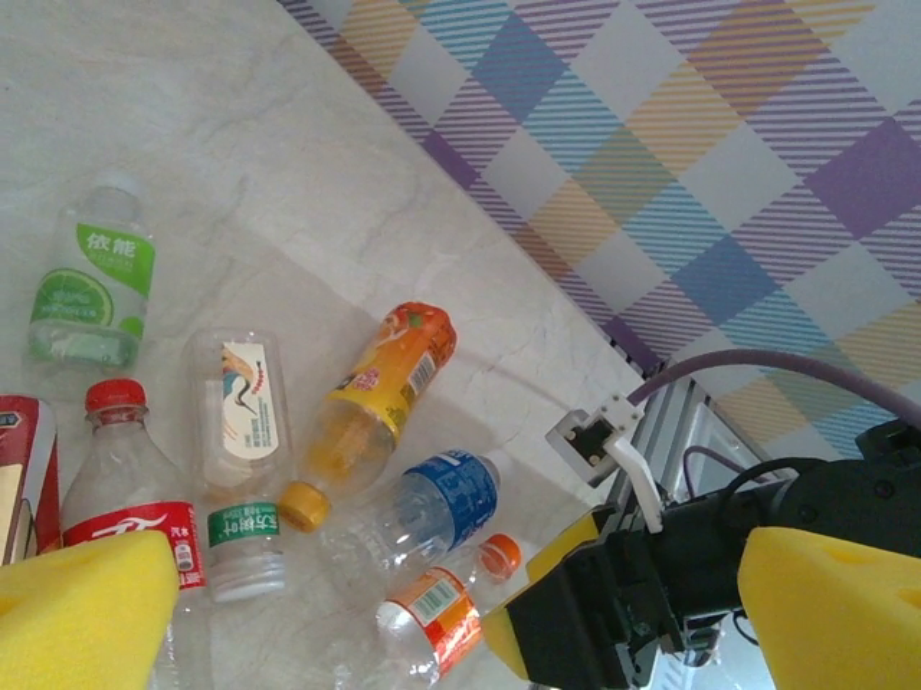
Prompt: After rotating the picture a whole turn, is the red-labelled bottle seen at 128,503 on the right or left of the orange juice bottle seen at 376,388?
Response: Left.

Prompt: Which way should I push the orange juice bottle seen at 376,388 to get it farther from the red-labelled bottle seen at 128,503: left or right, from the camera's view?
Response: Right.

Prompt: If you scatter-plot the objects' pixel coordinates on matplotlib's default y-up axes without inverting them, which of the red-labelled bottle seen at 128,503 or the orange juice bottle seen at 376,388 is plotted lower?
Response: The orange juice bottle.

